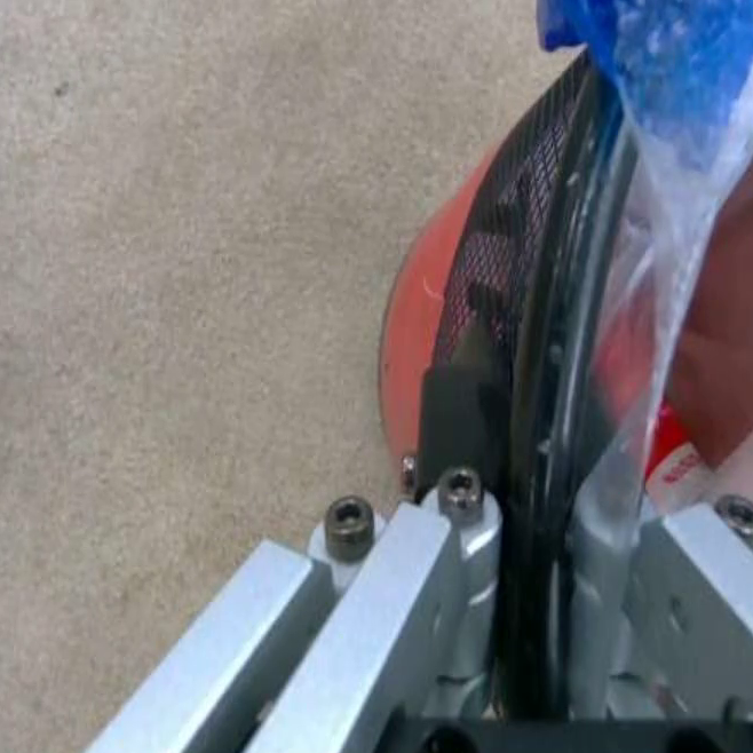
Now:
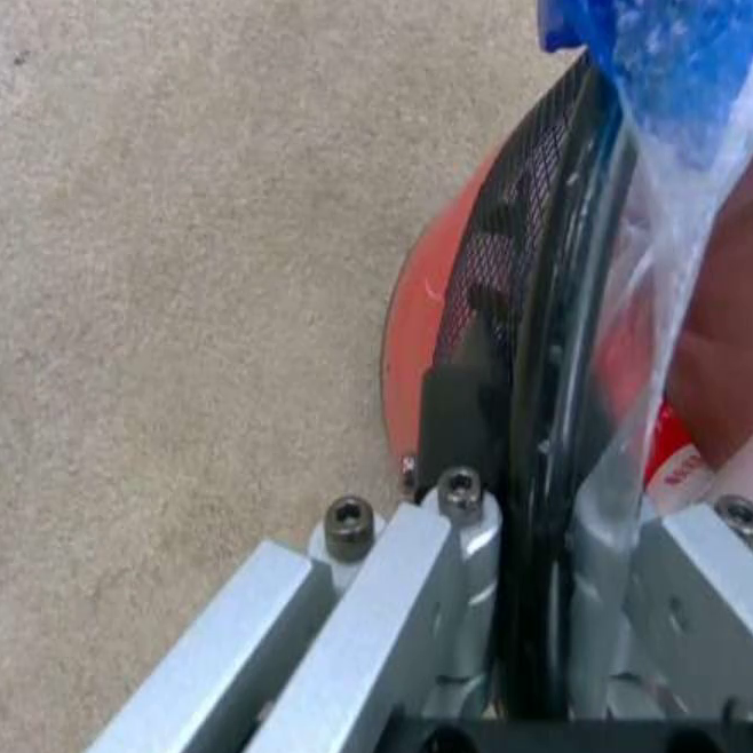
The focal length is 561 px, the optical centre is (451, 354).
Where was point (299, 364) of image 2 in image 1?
[316, 383]
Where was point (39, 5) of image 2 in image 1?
[79, 40]
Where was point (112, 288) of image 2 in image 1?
[142, 307]
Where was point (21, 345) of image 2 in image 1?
[58, 359]
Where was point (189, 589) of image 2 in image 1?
[211, 594]
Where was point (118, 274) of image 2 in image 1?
[148, 294]
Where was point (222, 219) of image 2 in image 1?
[246, 244]
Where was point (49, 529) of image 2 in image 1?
[82, 534]
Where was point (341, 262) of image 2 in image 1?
[357, 287]
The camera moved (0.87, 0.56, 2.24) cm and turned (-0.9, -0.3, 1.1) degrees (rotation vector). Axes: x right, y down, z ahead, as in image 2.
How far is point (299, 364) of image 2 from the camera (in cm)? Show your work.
Match in image 1: (316, 383)
Lens distortion: small
With the camera's turn undone = (316, 383) rotated by (0.9, 0.3, -1.1) degrees = (320, 377)
Disparity in x = 320 - 299 = 21 px
Pixels from centre = 320 - 451 = -131 px
Depth = (focal length · move right - pixels from centre · move ahead) / disparity = (561 · 0.87 - (-131) · 2.24) / 21 = (488.07 - (-293.44)) / 21 = 781.51 / 21 = 37.2 cm
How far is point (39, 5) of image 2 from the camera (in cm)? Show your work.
Match in image 1: (79, 40)
Lens distortion: small, but non-square pixels can throw off triangulation
Depth ≈ 35.9 cm
